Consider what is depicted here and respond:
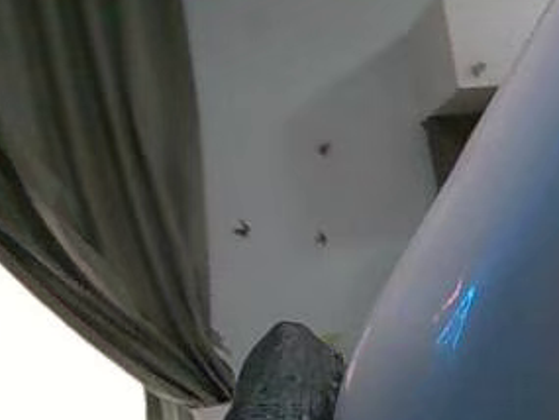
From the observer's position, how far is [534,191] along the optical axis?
0.065m

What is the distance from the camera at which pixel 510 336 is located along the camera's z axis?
2.48 inches

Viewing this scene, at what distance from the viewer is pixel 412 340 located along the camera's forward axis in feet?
0.220

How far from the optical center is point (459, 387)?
64mm

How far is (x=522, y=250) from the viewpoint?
0.064 metres

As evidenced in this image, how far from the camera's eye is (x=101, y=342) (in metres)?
1.599

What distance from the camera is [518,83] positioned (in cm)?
7.1

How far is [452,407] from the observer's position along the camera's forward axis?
6.3 cm
